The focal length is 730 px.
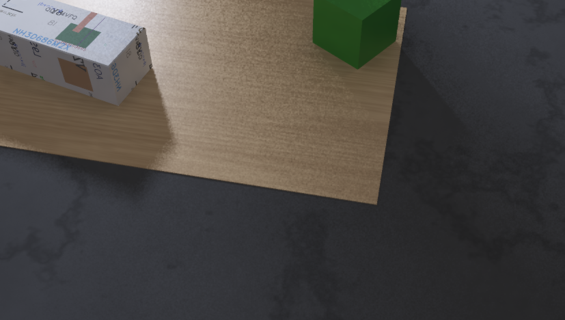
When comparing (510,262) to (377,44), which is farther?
(377,44)

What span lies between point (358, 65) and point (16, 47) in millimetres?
251

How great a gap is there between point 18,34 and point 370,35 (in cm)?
25.4

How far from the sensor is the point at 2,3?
0.54 meters

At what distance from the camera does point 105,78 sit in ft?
1.66

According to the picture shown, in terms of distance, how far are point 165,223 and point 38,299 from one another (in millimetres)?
87

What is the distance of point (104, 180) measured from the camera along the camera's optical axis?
18.87 inches

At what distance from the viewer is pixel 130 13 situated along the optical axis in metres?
0.60

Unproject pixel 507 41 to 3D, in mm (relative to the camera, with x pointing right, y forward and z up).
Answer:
(176, 569, 93)

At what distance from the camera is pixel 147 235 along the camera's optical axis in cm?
45.0

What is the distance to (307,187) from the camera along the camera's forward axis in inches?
18.64

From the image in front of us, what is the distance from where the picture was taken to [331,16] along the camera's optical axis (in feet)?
1.76

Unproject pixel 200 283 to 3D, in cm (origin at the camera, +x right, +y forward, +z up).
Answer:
(-4.8, 42.7, -7.2)

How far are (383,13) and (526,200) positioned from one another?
0.17 meters

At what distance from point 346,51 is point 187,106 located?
12.6cm

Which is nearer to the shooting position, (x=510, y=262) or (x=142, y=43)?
(x=510, y=262)

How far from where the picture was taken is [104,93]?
1.705 ft

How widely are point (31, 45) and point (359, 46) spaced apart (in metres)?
0.23

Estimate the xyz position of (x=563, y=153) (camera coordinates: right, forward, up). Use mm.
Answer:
(190, 492, 4)

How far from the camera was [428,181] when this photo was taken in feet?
1.56
